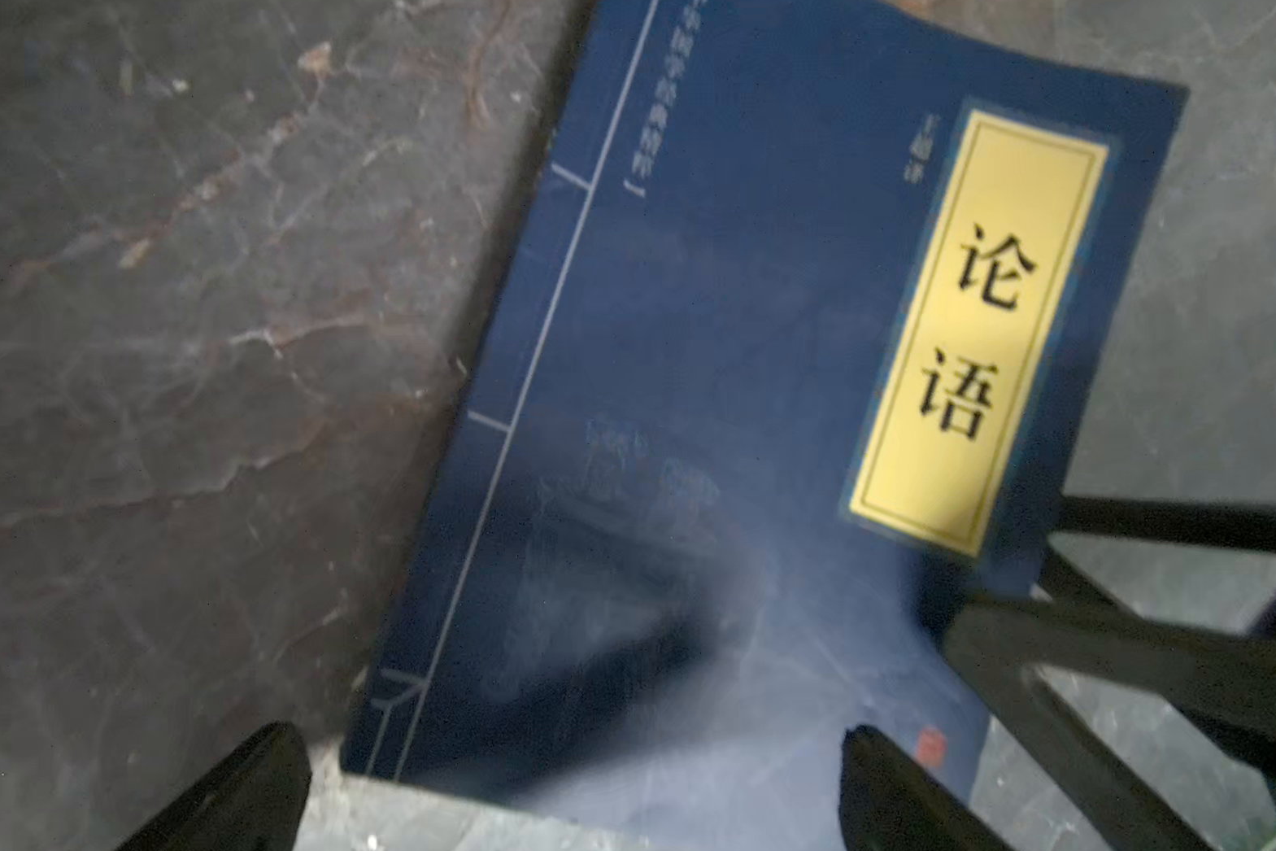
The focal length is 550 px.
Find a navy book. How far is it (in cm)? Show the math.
Position in the image: (707, 357)
Endpoints: (485, 339), (1053, 522)
Size in pixels = √((1053 − 485)² + (522 − 339)²) = 597 px
Real size ≈ 13.1 cm
Depth = focal length × real size ÷ size in pixels = 550 × 13.1 ÷ 597 = 12.1 cm
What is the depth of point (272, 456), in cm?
10.4
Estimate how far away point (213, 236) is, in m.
0.10
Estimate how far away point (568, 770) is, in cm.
11.3
